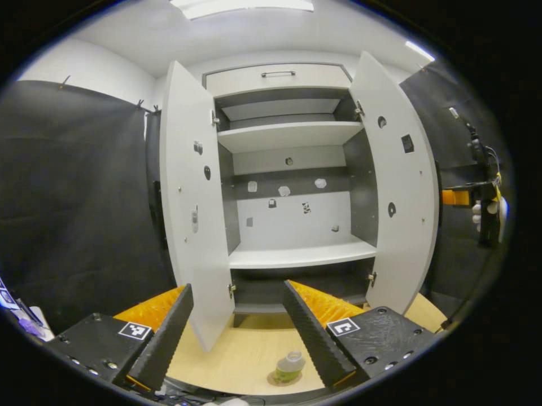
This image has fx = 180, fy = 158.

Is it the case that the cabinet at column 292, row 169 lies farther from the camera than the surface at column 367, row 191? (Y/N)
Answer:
Y.
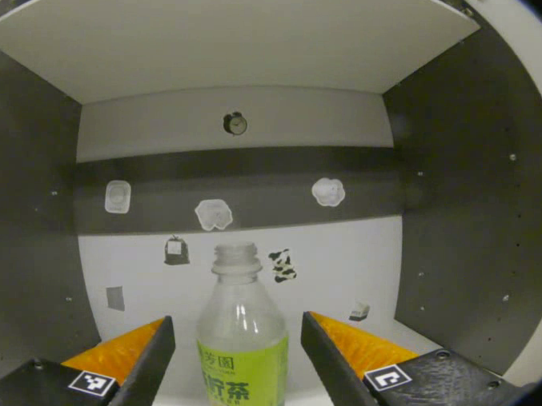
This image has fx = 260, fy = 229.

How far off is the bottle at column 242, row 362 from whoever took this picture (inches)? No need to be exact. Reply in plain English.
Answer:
The camera is 5 in from the bottle at column 242, row 362.
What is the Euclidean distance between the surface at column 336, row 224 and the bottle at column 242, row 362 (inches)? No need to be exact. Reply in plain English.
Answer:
They're about 10 in apart.
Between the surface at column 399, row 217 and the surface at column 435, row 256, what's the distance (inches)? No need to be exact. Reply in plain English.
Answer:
Looks like 4 in.
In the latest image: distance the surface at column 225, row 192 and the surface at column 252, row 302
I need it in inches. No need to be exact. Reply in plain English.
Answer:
My estimate is 8 in.
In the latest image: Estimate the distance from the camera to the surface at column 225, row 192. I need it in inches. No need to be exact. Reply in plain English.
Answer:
It's about 12 in away.
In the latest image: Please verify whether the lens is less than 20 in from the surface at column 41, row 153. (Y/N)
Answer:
Y.
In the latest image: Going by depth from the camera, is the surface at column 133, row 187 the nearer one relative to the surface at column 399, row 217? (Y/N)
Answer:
Y.
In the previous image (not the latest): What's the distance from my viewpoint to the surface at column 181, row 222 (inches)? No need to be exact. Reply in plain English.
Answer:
Maybe 10 in.
